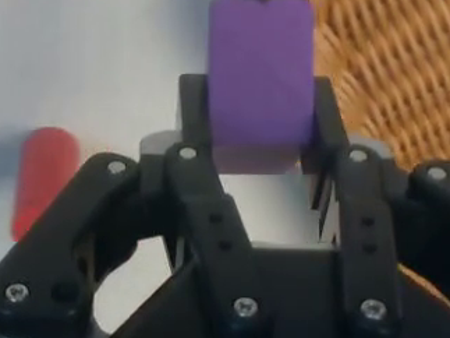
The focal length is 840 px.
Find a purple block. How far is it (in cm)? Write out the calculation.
Position in the image: (261, 52)
Edges: (208, 83), (314, 83)
Apparent span = 314 − 208 = 106 px
Real span ≈ 2.5 cm
Depth = focal length × real span ÷ apparent span = 840 × 2.5 ÷ 106 = 19.8 cm
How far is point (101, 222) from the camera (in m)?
0.17
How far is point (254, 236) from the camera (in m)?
0.45
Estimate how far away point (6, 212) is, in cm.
43.1
